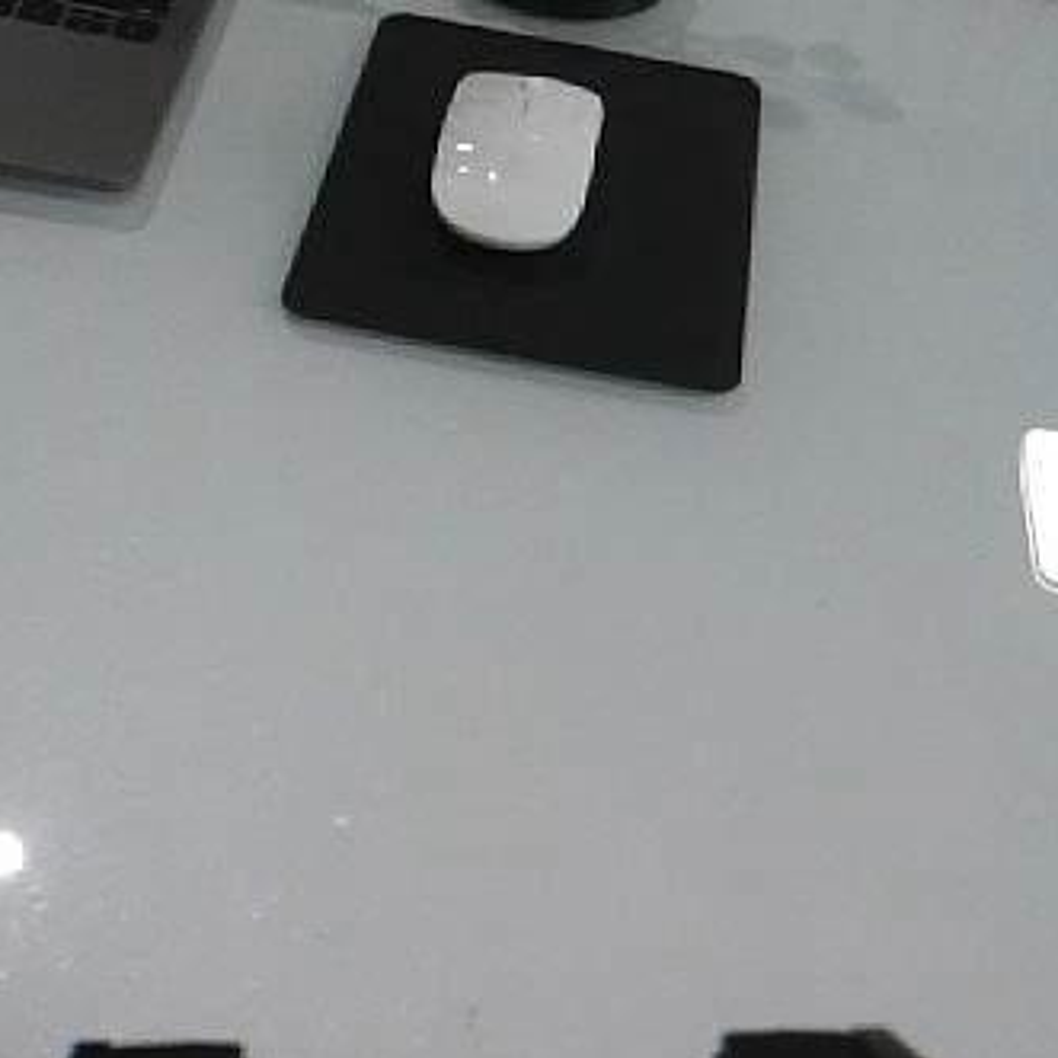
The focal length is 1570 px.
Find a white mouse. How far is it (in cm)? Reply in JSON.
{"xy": [516, 145], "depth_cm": 58.7}
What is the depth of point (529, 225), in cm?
56.8
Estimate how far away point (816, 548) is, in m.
0.509
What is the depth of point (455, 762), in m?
0.443
